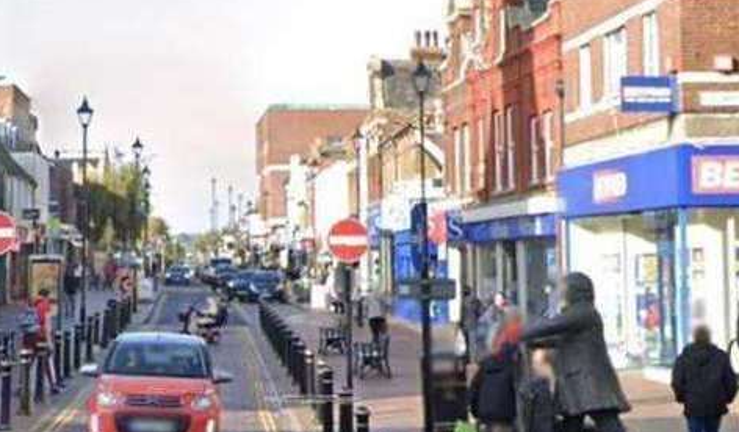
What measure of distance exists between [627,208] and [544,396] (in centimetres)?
1632

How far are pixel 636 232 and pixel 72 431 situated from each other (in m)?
13.7

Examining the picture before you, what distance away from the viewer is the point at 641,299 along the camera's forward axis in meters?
30.6

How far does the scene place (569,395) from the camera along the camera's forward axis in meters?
13.0

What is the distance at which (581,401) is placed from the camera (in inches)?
511

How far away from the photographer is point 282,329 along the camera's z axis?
34.4m

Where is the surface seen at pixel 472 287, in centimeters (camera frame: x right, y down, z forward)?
(295, 205, 4468)

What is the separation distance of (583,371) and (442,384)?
7.11 meters

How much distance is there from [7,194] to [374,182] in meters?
16.7

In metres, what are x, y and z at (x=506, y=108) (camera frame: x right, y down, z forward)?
(3.58, -2.81, 40.64)

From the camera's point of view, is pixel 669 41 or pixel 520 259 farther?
pixel 520 259

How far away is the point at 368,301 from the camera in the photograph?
118 ft

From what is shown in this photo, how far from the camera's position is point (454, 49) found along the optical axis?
47.7 meters

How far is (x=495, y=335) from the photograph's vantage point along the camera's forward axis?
16.2 meters

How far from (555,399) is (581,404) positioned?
46 cm

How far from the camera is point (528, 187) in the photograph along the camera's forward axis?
38511 mm

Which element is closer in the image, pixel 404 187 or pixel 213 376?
pixel 213 376

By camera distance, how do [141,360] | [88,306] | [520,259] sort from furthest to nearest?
[88,306]
[520,259]
[141,360]

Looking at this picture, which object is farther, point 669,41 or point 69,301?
point 69,301

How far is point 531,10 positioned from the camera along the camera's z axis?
40243 mm

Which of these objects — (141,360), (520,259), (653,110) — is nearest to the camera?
(141,360)

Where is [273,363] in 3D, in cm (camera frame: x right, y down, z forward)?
(-226, 348, 3627)

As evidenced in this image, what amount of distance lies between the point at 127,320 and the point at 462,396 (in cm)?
3286
